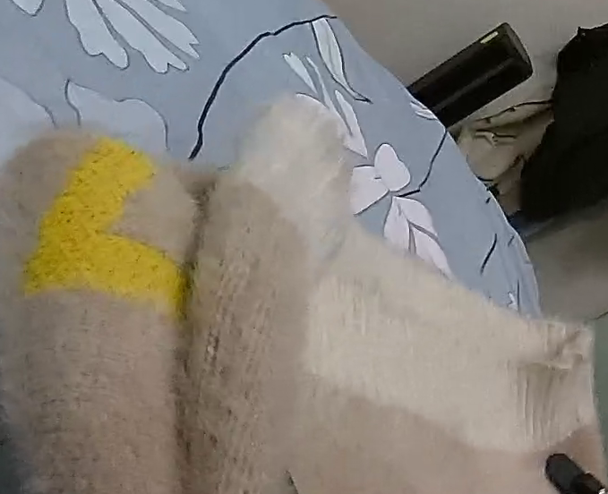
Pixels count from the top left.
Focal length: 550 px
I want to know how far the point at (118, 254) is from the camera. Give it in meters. 0.102 meters
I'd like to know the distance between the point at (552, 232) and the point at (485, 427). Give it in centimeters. 158.8 centimeters
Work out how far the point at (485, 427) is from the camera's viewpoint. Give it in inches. 9.4 inches
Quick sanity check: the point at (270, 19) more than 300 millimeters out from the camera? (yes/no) yes
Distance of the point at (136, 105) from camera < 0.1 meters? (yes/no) no
